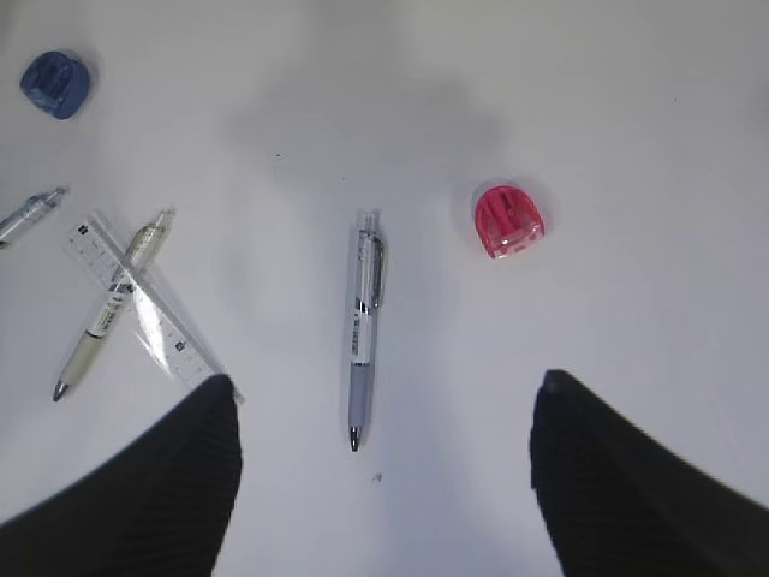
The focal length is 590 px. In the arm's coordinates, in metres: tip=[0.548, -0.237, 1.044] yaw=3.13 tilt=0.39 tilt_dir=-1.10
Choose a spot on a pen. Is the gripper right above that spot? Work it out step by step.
Pen: pixel (369, 243)
Spot straight below the gripper: (448, 272)
Error right in the picture ≈ -0.049 m
Error up in the picture ≈ 0.018 m
Picture right, in the arm's axes = (cos(yaw), sin(yaw)) = (cos(3.13), sin(3.13)) = (-1.000, 0.012)
Picture up, in the arm's axes = (-sin(yaw), cos(yaw)) = (-0.012, -1.000)
Move = error right × picture right + error up × picture up = -0.049 × (-1.000, 0.012) + 0.018 × (-0.012, -1.000) = (0.049, -0.019) m
Goal = tip + move = (0.548, -0.237) + (0.049, -0.019) = (0.597, -0.256) m
Distance to move = √(0.049² + (-0.019)²) = 0.053 m
Lined up (within 0.02 m)? 0.053 ≥ 0.02, so no
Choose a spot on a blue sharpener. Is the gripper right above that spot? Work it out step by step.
Blue sharpener: pixel (57, 81)
Spot straight below the gripper: (448, 272)
Error right in the picture ≈ -0.261 m
Error up in the picture ≈ 0.125 m
Picture right, in the arm's axes = (cos(yaw), sin(yaw)) = (cos(3.13), sin(3.13)) = (-1.000, 0.012)
Picture up, in the arm's axes = (-sin(yaw), cos(yaw)) = (-0.012, -1.000)
Move = error right × picture right + error up × picture up = -0.261 × (-1.000, 0.012) + 0.125 × (-0.012, -1.000) = (0.260, -0.128) m
Goal = tip + move = (0.548, -0.237) + (0.260, -0.128) = (0.808, -0.365) m
Distance to move = √(0.260² + (-0.128)²) = 0.290 m
Lined up (within 0.02 m)? 0.290 ≥ 0.02, so no
